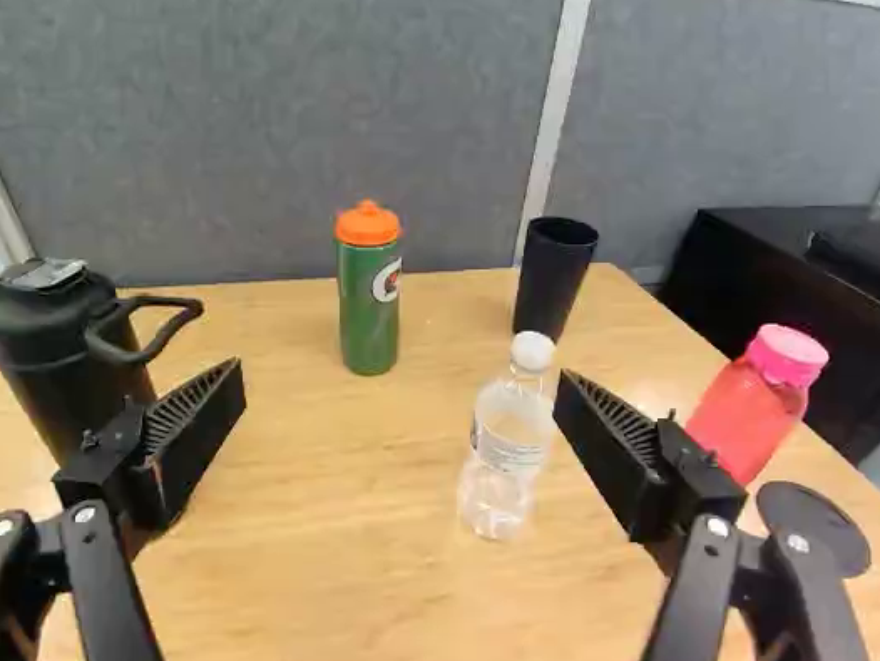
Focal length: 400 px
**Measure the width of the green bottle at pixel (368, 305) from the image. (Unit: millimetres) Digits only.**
71

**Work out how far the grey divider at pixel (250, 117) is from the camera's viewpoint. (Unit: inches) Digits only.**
23.4

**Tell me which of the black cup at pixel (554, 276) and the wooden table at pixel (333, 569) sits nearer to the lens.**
wooden table

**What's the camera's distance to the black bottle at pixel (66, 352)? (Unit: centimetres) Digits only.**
23.5

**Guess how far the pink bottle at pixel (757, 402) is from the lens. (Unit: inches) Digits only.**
13.4

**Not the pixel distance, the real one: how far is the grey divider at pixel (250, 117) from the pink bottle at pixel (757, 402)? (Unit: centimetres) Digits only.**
68.4

